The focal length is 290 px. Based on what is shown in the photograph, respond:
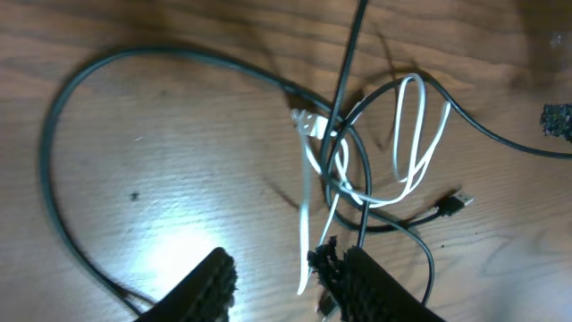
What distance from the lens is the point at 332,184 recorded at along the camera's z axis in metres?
0.219

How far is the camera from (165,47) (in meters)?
0.155

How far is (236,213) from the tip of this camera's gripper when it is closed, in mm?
107

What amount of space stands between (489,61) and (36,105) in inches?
12.88

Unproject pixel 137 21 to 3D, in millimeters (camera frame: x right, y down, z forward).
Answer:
(-77, -72, 147)

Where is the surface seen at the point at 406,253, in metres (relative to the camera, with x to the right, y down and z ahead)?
(0.114, 0.089, 0.278)

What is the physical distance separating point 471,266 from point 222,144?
318 millimetres

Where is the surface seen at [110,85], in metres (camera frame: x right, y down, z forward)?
(-0.093, -0.040, 0.150)

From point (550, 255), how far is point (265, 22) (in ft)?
1.595

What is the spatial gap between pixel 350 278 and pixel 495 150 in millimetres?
285

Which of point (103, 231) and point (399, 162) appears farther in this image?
point (399, 162)

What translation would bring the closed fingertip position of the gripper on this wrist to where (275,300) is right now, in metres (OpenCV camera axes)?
(-0.009, 0.077, 0.135)

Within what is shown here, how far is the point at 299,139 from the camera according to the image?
7.93 inches

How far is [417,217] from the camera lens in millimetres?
271

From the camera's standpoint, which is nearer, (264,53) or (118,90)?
(118,90)

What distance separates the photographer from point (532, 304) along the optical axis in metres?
0.416

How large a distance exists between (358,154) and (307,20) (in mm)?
103

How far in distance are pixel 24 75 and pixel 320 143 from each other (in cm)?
16.7

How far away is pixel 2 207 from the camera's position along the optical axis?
0.146m

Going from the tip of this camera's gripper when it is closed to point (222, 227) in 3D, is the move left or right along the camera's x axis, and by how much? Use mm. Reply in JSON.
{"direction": "left", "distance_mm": 43}

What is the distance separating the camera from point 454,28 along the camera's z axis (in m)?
0.229

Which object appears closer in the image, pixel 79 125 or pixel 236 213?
pixel 79 125

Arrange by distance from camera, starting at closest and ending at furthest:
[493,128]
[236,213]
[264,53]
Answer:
1. [264,53]
2. [236,213]
3. [493,128]

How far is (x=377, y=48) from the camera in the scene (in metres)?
0.206

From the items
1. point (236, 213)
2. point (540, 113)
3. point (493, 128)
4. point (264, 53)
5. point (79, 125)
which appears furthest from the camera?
point (540, 113)

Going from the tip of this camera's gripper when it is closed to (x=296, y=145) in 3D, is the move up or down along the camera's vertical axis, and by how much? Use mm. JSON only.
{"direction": "up", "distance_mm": 45}

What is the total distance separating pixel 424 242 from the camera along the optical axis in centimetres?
27.2
